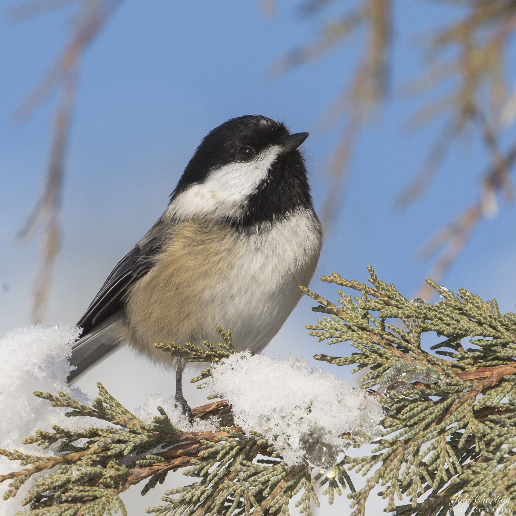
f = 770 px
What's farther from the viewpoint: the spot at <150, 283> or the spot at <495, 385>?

The spot at <150, 283>

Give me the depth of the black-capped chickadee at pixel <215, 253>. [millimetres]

265 mm

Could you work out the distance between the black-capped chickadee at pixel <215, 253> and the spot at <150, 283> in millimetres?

32 mm

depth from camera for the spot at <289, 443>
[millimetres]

198 mm

